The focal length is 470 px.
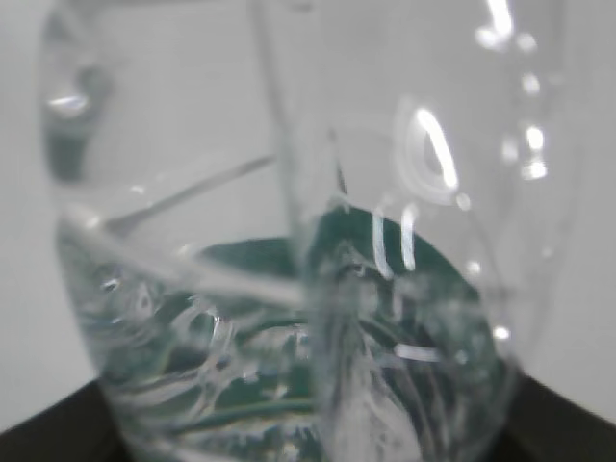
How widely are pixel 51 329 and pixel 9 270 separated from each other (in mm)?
40

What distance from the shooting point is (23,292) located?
265 mm

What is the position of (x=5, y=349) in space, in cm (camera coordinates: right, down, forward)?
(-16.1, 7.2, 25.1)

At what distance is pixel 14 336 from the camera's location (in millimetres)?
257

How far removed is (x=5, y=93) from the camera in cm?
27.7

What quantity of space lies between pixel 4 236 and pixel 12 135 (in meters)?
0.060

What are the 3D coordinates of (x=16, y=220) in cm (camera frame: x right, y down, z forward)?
(-16.5, 0.4, 26.9)

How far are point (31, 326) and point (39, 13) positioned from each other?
0.613 feet

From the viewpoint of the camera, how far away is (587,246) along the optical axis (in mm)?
287

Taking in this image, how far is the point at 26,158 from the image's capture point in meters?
0.278

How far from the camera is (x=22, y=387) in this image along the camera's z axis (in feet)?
0.833

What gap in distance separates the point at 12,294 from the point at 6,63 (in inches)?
5.32

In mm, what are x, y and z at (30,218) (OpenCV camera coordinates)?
(-160, 3, 273)

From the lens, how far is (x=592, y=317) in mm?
280

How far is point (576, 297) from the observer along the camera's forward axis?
0.931 feet

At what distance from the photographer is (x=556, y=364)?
10.96 inches
